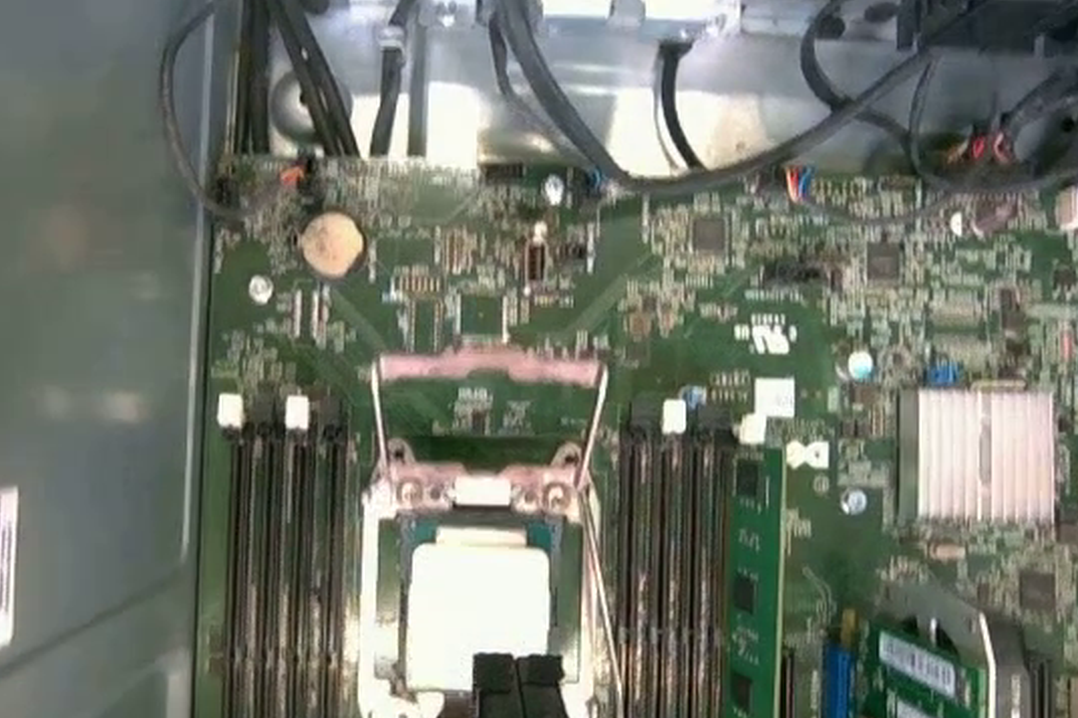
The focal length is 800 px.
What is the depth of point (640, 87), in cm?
27.7
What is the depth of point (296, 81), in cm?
27.8
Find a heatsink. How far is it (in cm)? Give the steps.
Location: (980, 449)
Opposite edges: (900, 456), (1054, 456)
Size in pixels = 1054 - 900 = 154 px
Physical size ≈ 4.8 cm
Depth = focal length · physical size / size in pixels = 800 · 4.8 / 154 = 24.9 cm
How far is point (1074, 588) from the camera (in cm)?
25.8
